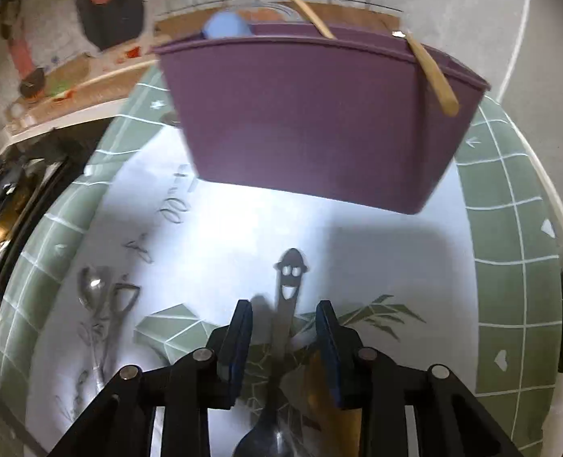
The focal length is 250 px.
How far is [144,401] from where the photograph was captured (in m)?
0.056

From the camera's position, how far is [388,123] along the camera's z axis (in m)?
0.109

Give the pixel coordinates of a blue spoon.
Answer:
[227, 27]

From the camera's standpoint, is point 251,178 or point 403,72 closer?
point 403,72

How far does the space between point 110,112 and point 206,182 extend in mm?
281

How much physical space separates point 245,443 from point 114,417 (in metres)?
0.071

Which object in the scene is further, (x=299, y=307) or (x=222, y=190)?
(x=222, y=190)

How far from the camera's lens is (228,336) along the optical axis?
0.286 ft

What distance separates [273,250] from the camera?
14.7 cm

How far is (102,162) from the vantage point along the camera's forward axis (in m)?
0.206

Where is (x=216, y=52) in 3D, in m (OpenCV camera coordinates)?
(-0.032, -0.087, 0.097)

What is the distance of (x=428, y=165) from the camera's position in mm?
122

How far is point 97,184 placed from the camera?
0.606 ft

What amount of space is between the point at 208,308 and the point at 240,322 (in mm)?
39

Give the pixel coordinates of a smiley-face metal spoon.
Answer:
(286, 312)

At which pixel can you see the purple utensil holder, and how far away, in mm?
(316, 118), 119 mm

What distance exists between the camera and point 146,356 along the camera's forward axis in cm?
11.0

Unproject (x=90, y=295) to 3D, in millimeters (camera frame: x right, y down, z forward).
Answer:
(-133, 44, 130)

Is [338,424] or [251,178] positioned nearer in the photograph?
[338,424]

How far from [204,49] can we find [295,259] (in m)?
0.126

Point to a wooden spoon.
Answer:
(324, 393)
